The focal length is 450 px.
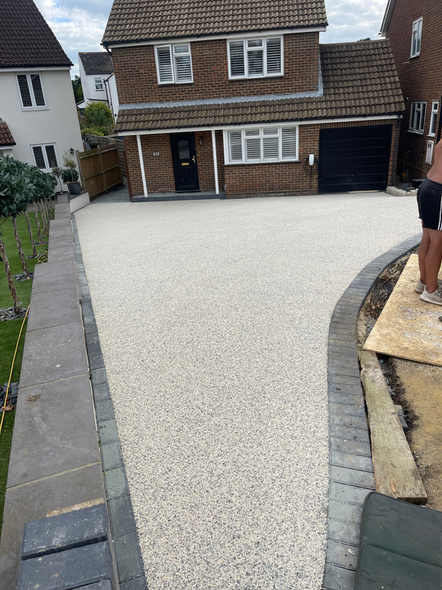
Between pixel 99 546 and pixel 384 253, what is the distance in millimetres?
7747

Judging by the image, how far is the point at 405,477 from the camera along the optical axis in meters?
3.34

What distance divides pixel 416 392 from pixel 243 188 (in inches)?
509

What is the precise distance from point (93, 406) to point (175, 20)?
1624 centimetres

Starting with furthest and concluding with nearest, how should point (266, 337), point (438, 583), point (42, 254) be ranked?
point (42, 254)
point (266, 337)
point (438, 583)

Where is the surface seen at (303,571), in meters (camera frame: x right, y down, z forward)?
(0.50, 1.66, 2.73)

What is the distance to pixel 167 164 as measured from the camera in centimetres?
1700

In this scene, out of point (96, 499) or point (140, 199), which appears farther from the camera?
point (140, 199)

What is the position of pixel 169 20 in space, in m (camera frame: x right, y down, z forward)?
(-1.81, -9.72, 16.08)

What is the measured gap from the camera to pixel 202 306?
6.72m

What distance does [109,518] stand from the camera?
315 centimetres

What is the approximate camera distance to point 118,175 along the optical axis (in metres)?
22.0

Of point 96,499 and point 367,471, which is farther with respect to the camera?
point 367,471

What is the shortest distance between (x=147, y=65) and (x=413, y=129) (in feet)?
34.1

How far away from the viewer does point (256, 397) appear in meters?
4.43

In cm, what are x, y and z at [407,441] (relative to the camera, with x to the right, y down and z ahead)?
(154, 122, 376)

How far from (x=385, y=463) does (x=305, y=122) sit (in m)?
13.9

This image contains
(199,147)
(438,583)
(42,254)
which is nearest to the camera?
(438,583)

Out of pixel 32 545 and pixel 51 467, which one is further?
pixel 51 467

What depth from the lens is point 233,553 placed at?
2852 millimetres

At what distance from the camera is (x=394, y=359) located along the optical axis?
5023 mm

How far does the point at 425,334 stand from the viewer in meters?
5.37

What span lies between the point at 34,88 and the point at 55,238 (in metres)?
13.9
